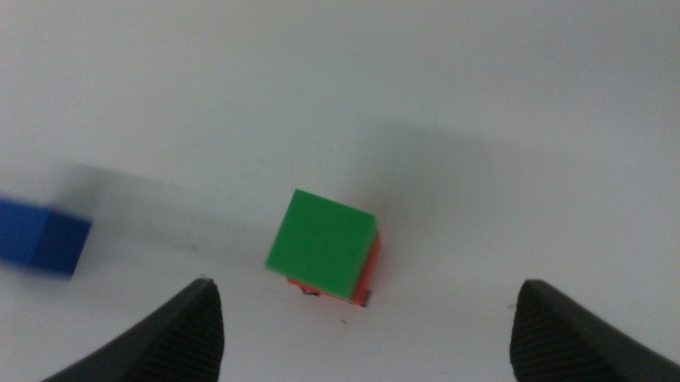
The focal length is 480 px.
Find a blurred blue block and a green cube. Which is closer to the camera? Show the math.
Blurred blue block: at (39, 238), depth ~ 35.3 cm
Green cube: at (322, 243), depth ~ 27.2 cm
Depths: 27.2 < 35.3
Closer: green cube
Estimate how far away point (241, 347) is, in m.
0.37
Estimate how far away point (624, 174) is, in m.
0.37
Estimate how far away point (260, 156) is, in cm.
40.3
